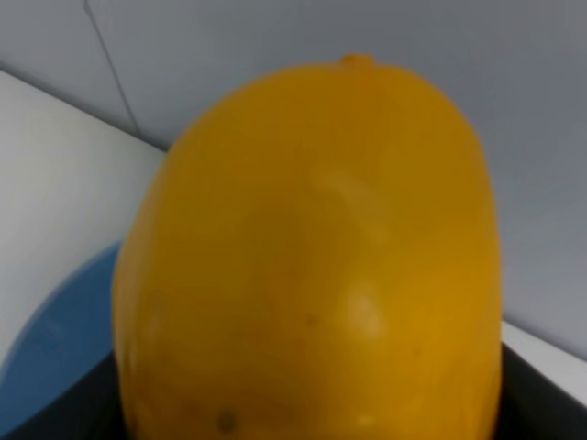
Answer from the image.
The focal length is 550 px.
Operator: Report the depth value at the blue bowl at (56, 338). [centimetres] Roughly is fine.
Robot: 27 centimetres
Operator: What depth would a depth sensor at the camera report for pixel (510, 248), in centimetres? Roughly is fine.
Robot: 28 centimetres
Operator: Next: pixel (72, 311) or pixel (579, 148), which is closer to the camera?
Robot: pixel (579, 148)
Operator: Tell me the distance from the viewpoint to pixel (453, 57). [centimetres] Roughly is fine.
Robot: 19 centimetres
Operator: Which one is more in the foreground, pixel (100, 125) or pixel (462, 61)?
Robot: pixel (462, 61)
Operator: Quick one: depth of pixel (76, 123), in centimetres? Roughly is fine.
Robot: 43 centimetres
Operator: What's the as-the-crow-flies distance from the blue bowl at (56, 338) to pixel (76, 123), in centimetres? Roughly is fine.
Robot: 21 centimetres
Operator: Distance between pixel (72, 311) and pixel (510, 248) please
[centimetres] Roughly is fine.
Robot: 22 centimetres
